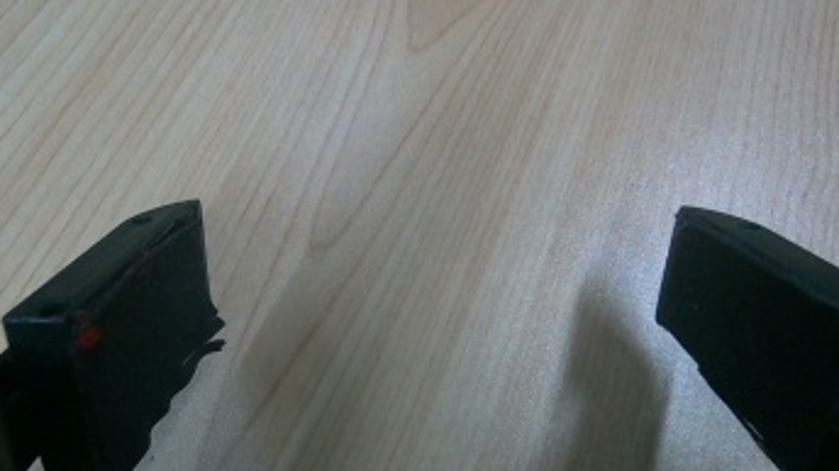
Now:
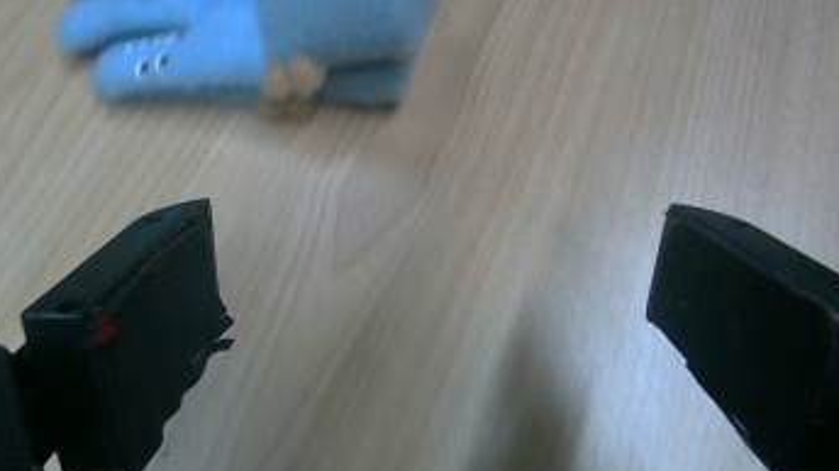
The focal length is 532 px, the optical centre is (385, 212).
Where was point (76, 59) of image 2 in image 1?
out of view
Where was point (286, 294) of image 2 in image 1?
[360, 75]
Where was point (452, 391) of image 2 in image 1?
[540, 157]
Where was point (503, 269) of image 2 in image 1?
[586, 50]
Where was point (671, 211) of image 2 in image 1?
on the gripper
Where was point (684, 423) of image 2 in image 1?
[781, 181]
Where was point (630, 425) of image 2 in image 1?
[726, 184]
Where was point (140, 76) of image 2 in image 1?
out of view
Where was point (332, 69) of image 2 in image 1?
out of view
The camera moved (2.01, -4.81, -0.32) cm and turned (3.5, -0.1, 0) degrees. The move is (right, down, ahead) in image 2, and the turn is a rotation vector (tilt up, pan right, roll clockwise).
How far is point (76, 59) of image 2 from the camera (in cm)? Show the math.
Same point in image 1: out of view, so can't triangulate
Depth ≈ 18.5 cm
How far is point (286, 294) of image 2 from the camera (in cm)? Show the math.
Same point in image 1: (360, 75)
Lens distortion: small
With the camera's turn undone = (360, 75) rotated by (-3.5, 0.1, 0) degrees = (361, 109)
Shift in y = 109 − 294 = -185 px
Pixels from centre = 109 − 212 = -103 px
Depth = (focal length × move down − pixels from centre × move ahead) ÷ shift = (532 × (-4.81) − (-103) × (-0.32)) ÷ (-185) = (-2558.92 − 32.96) ÷ (-185) = -2591.88 ÷ (-185) = 14.0 cm
